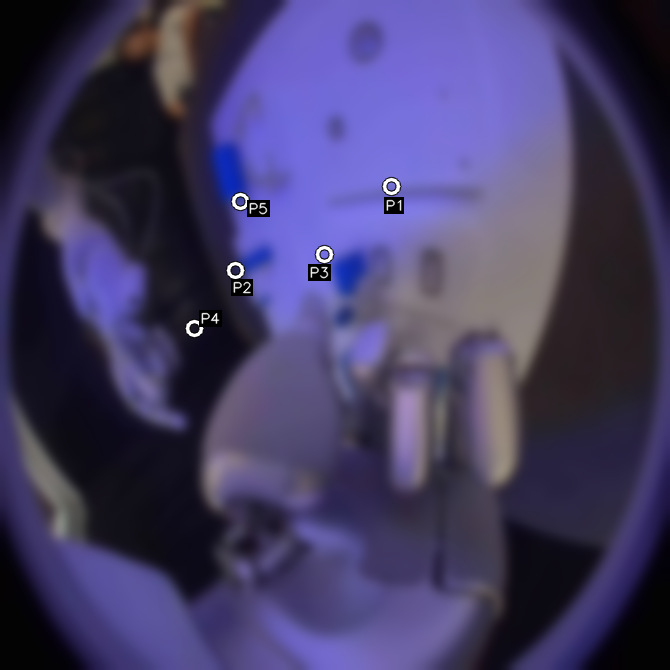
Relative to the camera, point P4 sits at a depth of 37.1 inches.
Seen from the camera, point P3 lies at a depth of 6.8 inches.
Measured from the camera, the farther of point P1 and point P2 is point P2.
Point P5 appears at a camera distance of 9.0 inches.
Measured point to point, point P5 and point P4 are 40.3 inches apart.
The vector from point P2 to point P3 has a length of 11.8 inches.
